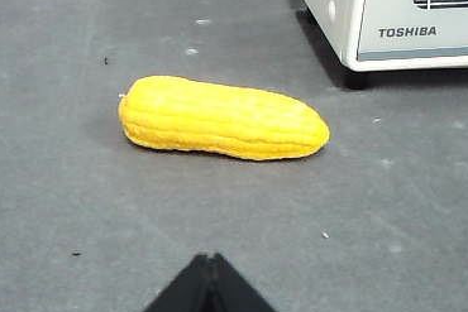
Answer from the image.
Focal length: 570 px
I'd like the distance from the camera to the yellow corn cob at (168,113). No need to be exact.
36 cm.
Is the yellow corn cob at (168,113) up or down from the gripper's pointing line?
Down.
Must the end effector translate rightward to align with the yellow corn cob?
No.
